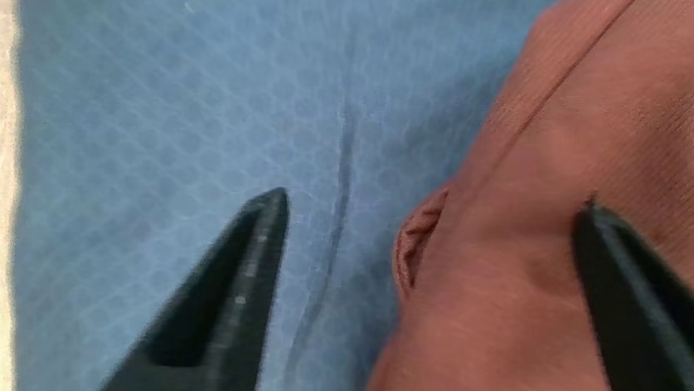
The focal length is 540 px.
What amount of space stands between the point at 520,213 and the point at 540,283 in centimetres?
1.9

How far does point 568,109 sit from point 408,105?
5.7 centimetres

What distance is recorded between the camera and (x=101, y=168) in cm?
19.3

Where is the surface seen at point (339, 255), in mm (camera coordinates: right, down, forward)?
(-2, 19, 170)

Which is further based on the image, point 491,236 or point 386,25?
point 386,25

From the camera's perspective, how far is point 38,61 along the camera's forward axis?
0.209 meters

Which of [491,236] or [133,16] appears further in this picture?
[133,16]

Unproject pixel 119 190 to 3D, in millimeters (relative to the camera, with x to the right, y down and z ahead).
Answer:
(-76, -1, 190)

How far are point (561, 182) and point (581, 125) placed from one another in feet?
0.049

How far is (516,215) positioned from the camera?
140 mm

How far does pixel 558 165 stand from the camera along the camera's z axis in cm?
13.6

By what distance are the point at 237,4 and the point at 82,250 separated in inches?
3.94

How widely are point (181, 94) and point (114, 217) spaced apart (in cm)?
4.8

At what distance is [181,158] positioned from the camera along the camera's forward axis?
7.41 inches

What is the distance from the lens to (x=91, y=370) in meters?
0.181

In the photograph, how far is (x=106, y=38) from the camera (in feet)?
0.665

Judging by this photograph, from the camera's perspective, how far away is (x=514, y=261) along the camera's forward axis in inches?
5.46

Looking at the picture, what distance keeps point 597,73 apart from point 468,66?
0.159 ft

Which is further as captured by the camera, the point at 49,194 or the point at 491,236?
the point at 49,194

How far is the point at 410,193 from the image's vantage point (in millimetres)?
170

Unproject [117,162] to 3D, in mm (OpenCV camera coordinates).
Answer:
(-78, -11, 192)
